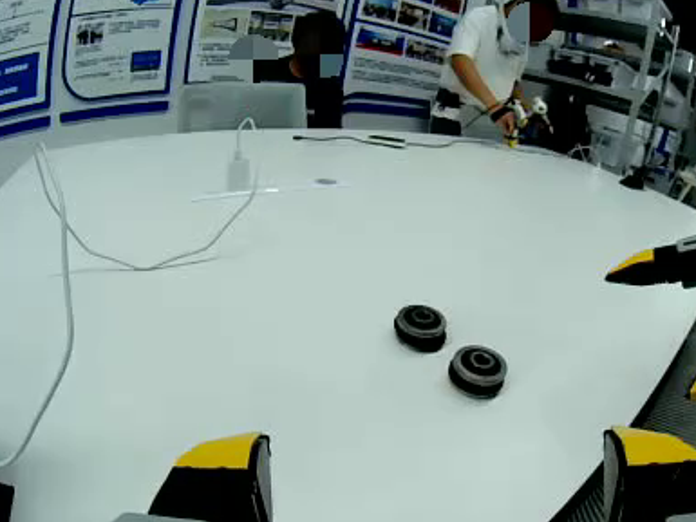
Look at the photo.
From the lens, the point at (572, 159) is about 62 inches away.
The distance between the lens and the point at (328, 306) is 14 inches.
The straight-line distance between the point at (577, 490) and the point at (143, 427) is 11 inches.
Depth-wise, of the point at (449, 33) and the point at (577, 490), the nearer is the point at (577, 490).
Measured from the camera, the point at (143, 427) is 8 inches away.
The estimated distance from the point at (449, 33) to the point at (572, 159) is 61 inches.
The estimated distance from the point at (328, 306) to the point at (434, 344) is 4 inches.
